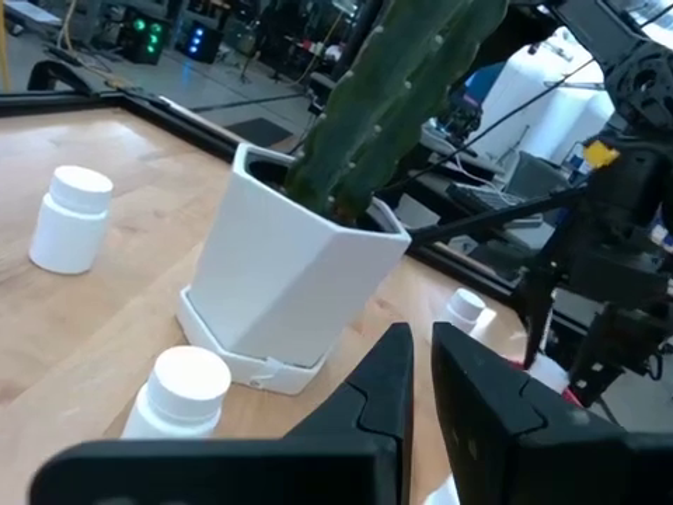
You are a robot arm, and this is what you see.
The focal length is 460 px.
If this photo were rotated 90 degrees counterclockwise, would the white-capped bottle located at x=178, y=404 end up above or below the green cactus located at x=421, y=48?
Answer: Below
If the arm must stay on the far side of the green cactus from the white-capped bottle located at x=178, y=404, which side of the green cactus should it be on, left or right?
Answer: Right
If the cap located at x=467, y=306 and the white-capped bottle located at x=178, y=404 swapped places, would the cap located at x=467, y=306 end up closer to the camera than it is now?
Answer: Yes
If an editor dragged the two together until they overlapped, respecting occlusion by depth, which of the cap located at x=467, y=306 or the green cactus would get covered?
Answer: The cap
